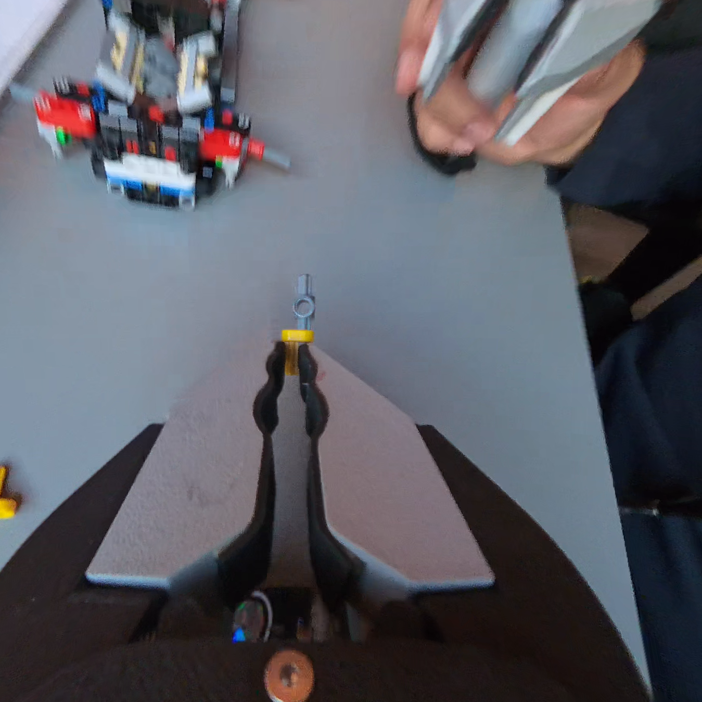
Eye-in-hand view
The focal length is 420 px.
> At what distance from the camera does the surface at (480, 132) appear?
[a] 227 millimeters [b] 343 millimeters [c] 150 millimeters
a
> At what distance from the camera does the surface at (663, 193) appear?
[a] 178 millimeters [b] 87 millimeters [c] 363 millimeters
c
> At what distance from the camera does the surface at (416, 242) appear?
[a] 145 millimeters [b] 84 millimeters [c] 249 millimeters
c
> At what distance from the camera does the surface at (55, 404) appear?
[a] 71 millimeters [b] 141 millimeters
b
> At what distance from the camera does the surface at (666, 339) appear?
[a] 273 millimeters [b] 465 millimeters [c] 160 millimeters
a
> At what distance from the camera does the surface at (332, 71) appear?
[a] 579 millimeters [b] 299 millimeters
b
